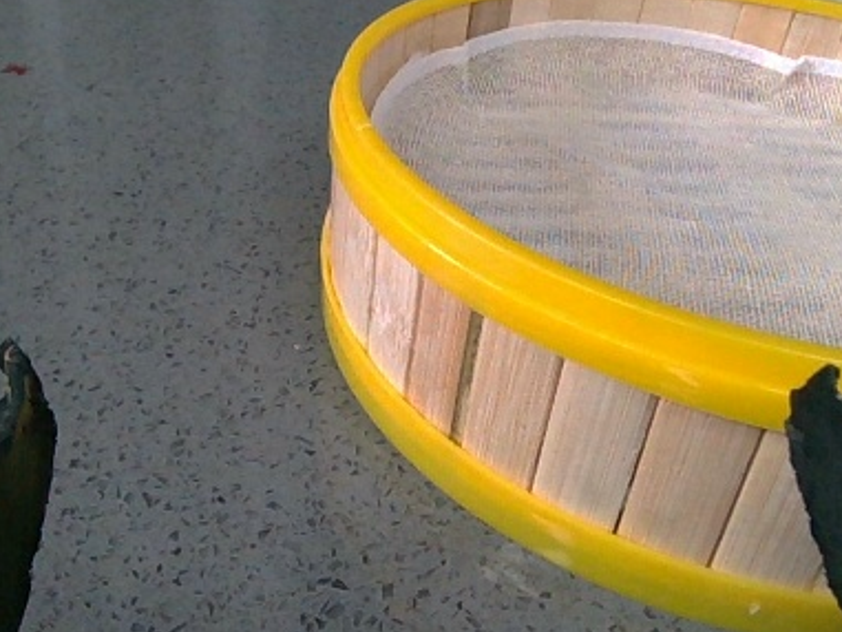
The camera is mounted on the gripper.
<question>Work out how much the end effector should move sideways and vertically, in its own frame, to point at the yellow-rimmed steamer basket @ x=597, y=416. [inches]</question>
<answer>right by 1.6, down by 1.7</answer>
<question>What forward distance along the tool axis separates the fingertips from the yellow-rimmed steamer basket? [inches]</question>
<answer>1.9</answer>
